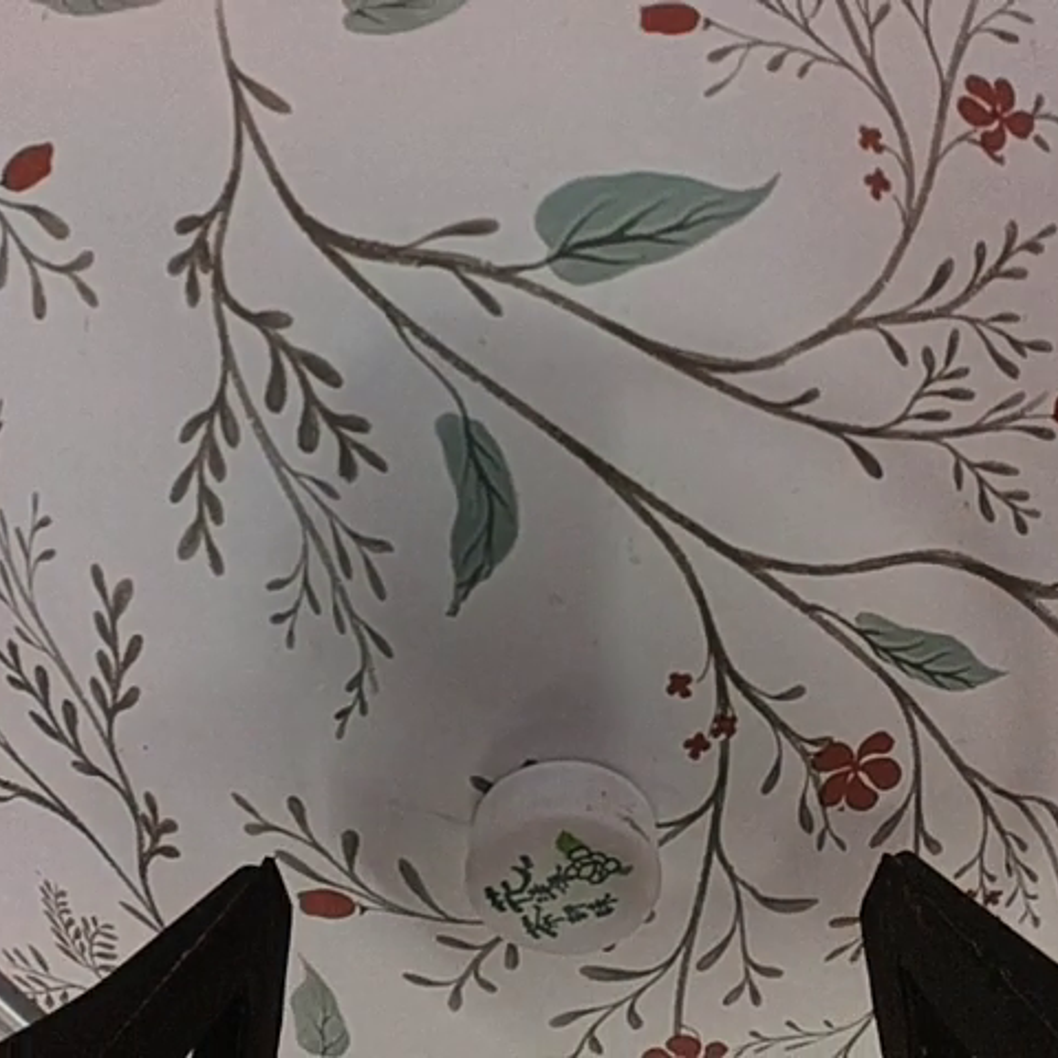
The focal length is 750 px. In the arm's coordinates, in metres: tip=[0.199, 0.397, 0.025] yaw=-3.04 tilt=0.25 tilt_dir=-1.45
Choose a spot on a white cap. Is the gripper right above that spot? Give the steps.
White cap: at (565, 854)
Where the gripper would land: (575, 887)
Error right in the image ≈ -0.001 m
Error up in the image ≈ 0.006 m
Image right, in the arm's axes = (cos(yaw), sin(yaw)) = (cos(-3.04), sin(-3.04)) = (-0.995, -0.101)
Image up, in the arm's axes = (-sin(yaw), cos(yaw)) = (0.101, -0.995)
Move = error right * image right + error up * image up = -0.001 * (-0.995, -0.101) + 0.006 * (0.101, -0.995) = (0.002, -0.006) m
Target = tip + move = (0.199, 0.397) + (0.002, -0.006) = (0.201, 0.391) m
Distance to move = sqrt(0.002^2 + (-0.006)^2) = 0.006 m
Lined up (within 0.02 m)? 0.006 < 0.02, so yes
